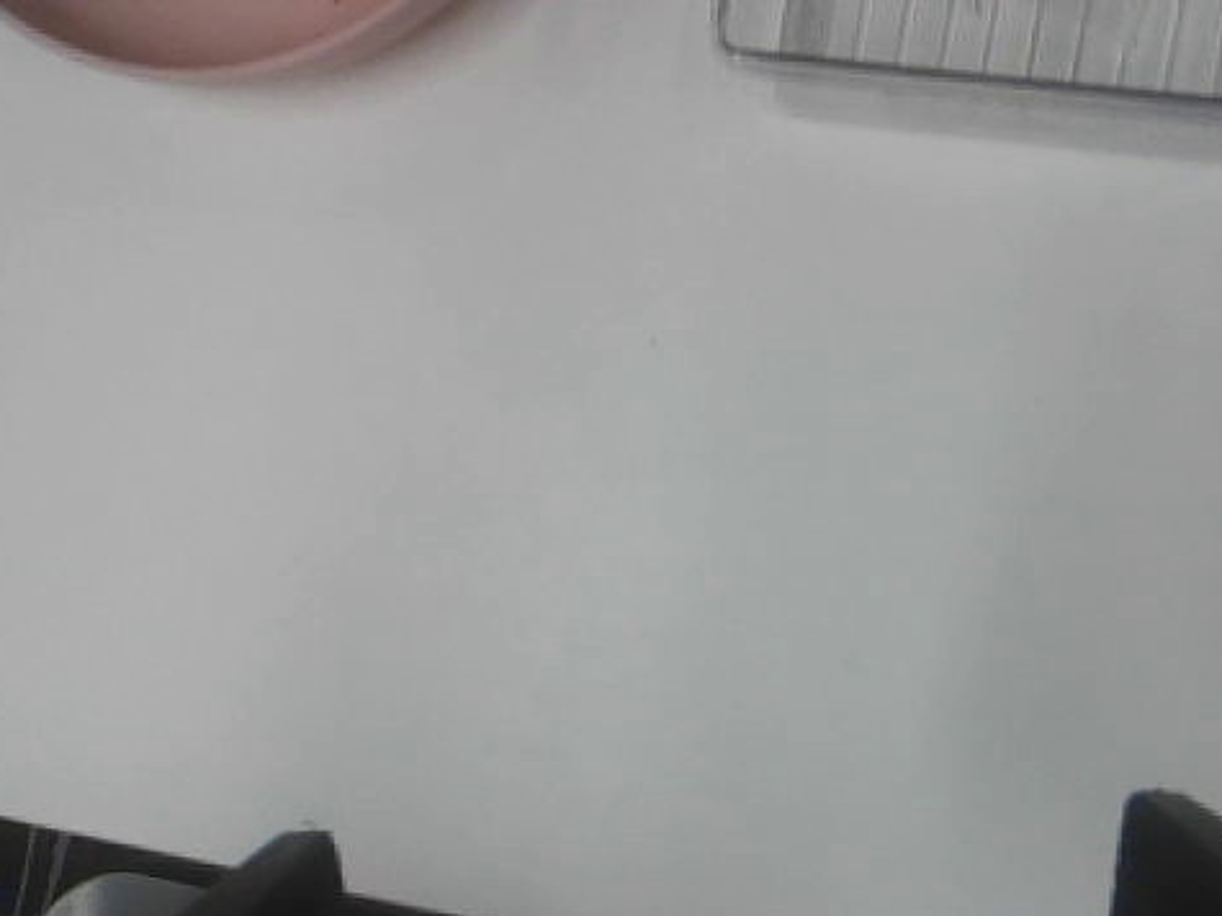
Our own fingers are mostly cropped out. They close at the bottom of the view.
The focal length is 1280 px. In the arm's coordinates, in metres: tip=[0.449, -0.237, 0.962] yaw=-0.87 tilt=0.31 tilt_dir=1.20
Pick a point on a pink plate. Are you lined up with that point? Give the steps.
Pink plate: at (135, 45)
Where the gripper would land: (808, 611)
Error right in the picture: about -0.186 m
Error up in the picture: about 0.148 m
Picture right, in the arm's axes = (cos(yaw), sin(yaw)) = (cos(-0.87), sin(-0.87)) = (0.645, -0.764)
Picture up, in the arm's axes = (-sin(yaw), cos(yaw)) = (0.764, 0.645)
Move = error right * picture right + error up * picture up = -0.186 * (0.645, -0.764) + 0.148 * (0.764, 0.645) = (-0.007, 0.238) m
Target = tip + move = (0.449, -0.237) + (-0.007, 0.238) = (0.442, 0.001) m
Length of the move = sqrt((-0.007)^2 + 0.238^2) = 0.238 m
Lined up (within 0.02 m)? 0.238 >= 0.02, so no
